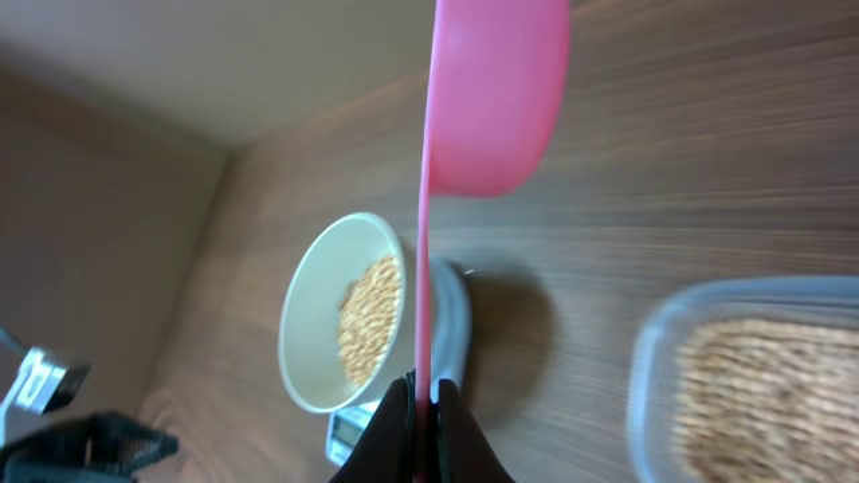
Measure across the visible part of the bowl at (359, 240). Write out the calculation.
Actual size ~ 16.5 cm
Opposite edges: (346, 216), (346, 405)
Apparent size = 405 - 216 = 189 px
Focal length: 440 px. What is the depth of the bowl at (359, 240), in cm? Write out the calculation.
Depth = focal length * actual size / apparent size = 440 * 16.5 / 189 = 38.4 cm
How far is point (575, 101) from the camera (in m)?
0.392
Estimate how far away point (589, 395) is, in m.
0.302
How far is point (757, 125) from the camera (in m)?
0.282
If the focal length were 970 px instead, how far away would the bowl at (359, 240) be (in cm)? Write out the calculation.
Depth = focal length * actual size / apparent size = 970 * 16.5 / 189 = 84.7 cm
